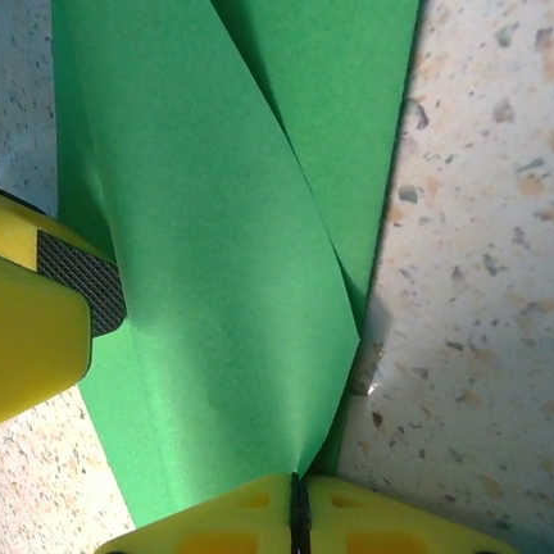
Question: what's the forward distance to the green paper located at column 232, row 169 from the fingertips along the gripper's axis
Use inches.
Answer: Estimated 0.7 in.

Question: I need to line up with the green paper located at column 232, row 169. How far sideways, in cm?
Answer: Maybe 1.2 cm left.

